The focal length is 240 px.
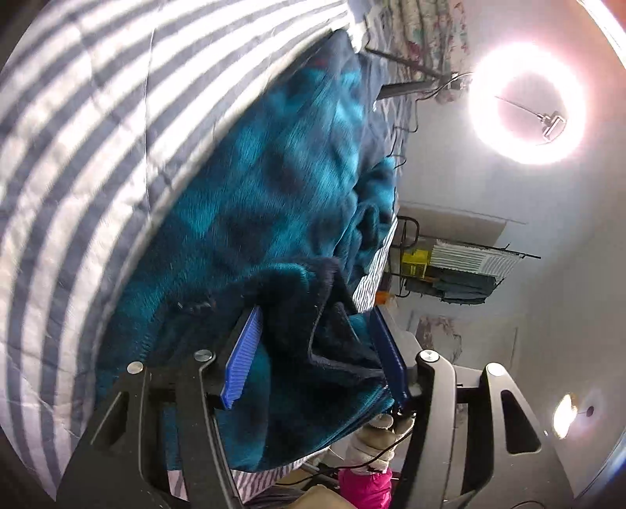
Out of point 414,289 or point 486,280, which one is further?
point 414,289

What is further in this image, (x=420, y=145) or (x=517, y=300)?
(x=517, y=300)

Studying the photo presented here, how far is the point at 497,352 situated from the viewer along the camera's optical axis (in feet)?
9.04

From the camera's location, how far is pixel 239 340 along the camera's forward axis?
0.274ft

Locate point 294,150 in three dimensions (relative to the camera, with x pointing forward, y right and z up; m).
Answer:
(0.145, -0.012, 0.063)

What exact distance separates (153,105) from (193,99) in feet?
0.08

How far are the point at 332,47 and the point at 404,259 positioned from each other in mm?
2629

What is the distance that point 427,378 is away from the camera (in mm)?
66

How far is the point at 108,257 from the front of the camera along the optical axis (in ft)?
0.25

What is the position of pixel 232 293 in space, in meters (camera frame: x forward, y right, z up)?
(0.109, -0.038, -0.021)

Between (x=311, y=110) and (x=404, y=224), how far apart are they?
2441mm

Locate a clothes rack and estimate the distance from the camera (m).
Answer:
(465, 270), 2.290 m

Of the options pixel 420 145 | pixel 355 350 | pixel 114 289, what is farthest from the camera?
pixel 420 145

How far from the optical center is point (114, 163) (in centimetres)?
7.0

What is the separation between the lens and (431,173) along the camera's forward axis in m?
1.91

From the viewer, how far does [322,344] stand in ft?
0.38

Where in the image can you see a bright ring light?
(527, 101)

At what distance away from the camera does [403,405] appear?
63 mm

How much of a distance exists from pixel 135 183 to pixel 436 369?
14.0 centimetres
